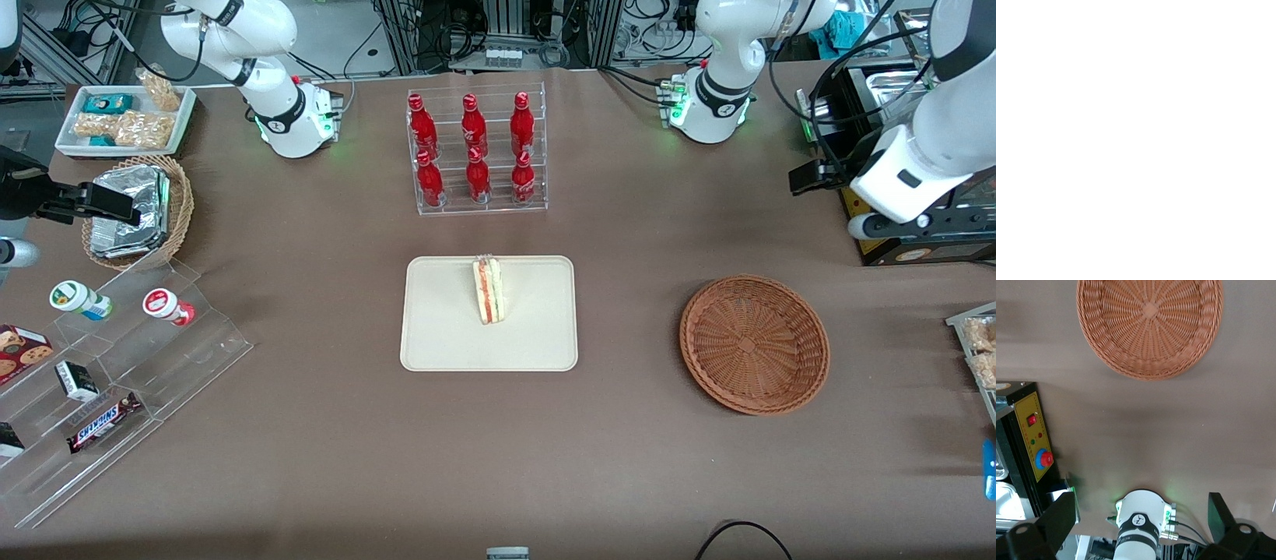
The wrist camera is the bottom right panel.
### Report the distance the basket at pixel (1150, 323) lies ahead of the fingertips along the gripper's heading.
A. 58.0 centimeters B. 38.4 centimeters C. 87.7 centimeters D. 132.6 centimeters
B. 38.4 centimeters

